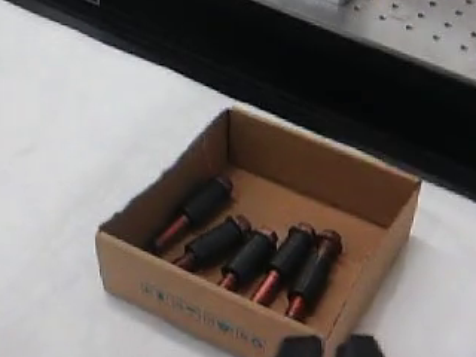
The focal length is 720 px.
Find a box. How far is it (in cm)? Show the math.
Position in the image: (185, 298)
Edges: (149, 185), (377, 290)
Apparent size = sqrt((377 - 149)^2 + (290 - 185)^2) = 251 px
True size ≈ 15.7 cm
Distance from the camera = focal length * true size / apparent size = 720 * 15.7 / 251 = 45.0 cm
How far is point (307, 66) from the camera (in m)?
0.612
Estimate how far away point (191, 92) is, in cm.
58.8
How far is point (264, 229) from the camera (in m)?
0.473
